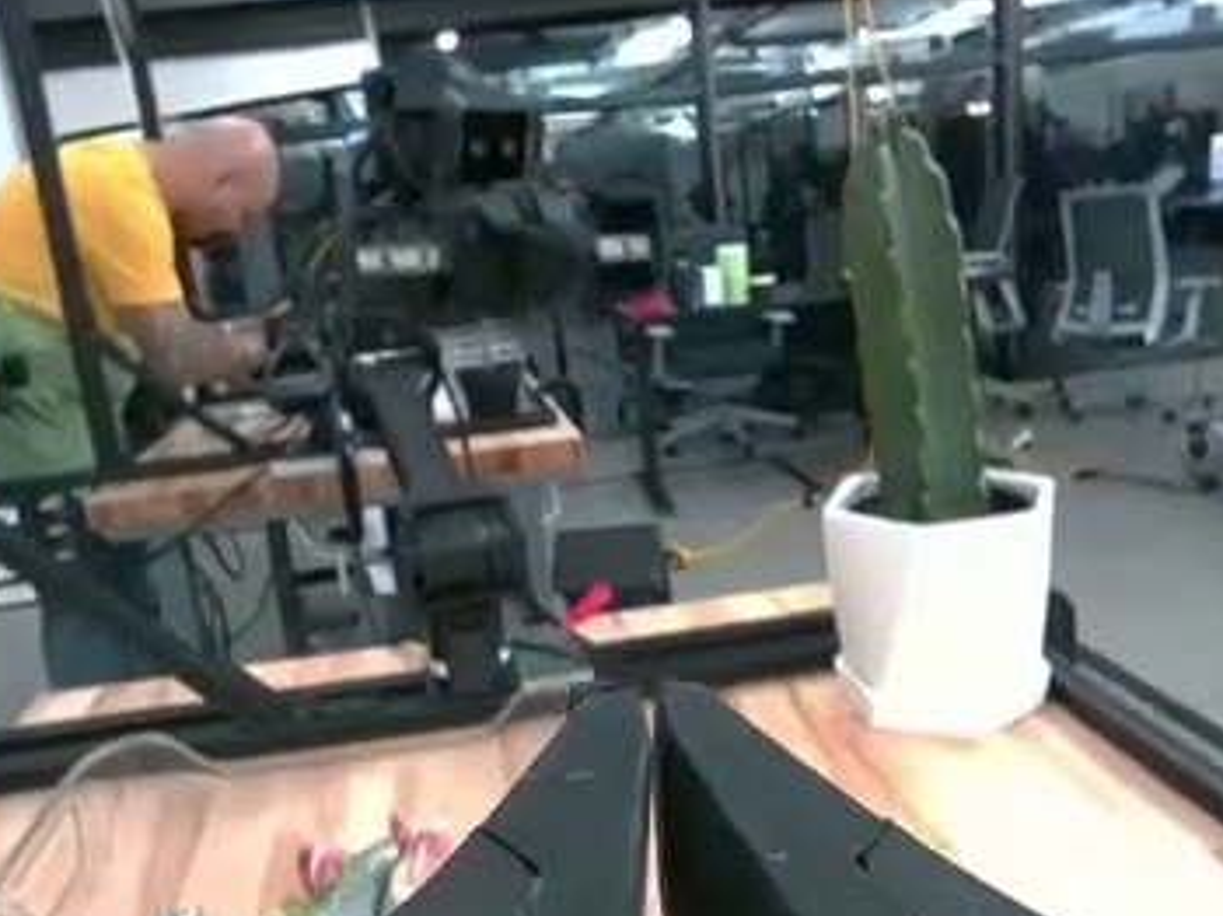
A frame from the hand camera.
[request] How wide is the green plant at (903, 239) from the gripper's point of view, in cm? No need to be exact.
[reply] 6 centimeters
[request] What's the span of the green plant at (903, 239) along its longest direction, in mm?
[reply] 234 millimeters
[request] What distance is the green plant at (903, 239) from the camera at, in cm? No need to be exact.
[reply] 64 centimeters
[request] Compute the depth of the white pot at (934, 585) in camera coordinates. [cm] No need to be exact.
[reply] 66 centimeters
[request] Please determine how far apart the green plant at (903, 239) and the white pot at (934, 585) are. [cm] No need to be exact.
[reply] 20 centimeters
